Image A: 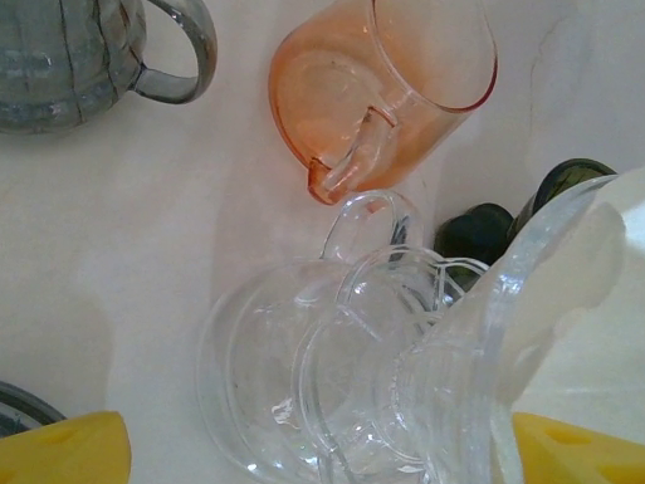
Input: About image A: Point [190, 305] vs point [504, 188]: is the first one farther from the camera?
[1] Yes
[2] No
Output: [2] No
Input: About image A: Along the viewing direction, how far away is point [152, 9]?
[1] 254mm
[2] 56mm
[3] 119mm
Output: [1] 254mm
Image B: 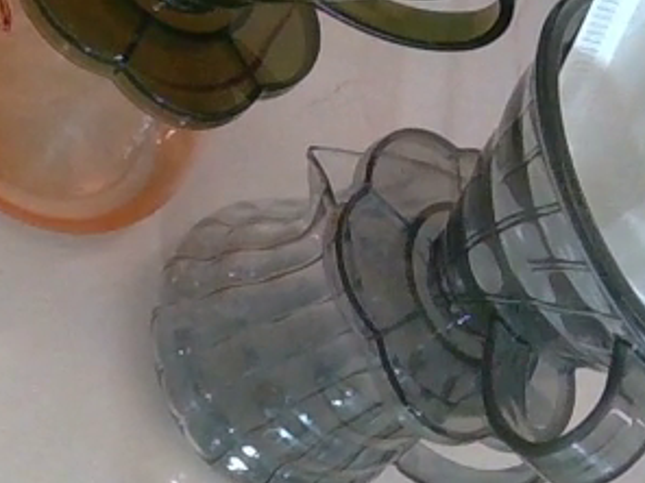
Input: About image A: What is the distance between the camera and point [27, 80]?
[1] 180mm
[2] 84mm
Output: [1] 180mm
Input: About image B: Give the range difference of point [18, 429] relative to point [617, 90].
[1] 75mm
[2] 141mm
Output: [1] 75mm
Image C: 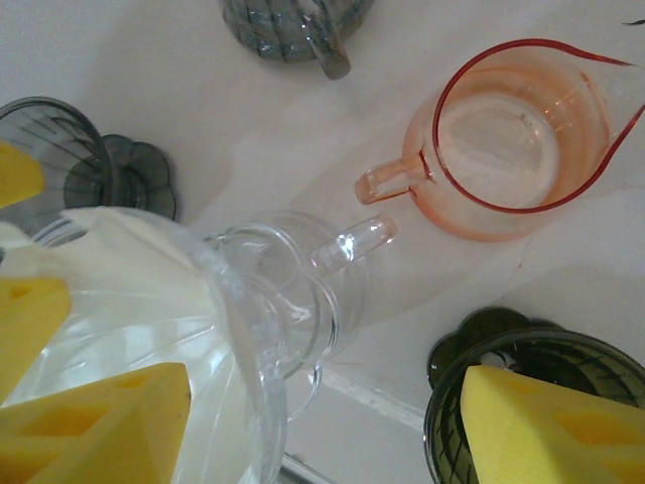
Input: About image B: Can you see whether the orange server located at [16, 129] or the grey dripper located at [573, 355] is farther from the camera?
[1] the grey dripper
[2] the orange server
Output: [2] the orange server
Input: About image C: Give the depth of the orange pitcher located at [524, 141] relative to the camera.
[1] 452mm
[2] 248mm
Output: [2] 248mm
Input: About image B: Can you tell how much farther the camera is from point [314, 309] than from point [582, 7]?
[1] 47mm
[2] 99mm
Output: [1] 47mm
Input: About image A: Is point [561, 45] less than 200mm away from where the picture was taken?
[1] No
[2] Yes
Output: [1] No
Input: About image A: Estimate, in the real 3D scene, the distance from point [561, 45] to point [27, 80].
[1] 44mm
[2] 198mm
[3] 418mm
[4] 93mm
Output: [3] 418mm
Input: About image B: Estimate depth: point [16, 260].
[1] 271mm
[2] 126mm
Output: [1] 271mm
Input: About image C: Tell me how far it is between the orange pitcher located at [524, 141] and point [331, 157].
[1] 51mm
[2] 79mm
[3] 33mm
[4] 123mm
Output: [4] 123mm
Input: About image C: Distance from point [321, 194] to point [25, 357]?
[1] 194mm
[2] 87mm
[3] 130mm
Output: [1] 194mm
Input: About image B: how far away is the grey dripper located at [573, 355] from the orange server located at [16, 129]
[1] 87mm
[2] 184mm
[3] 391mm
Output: [2] 184mm
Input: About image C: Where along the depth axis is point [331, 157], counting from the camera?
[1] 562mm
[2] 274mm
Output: [2] 274mm
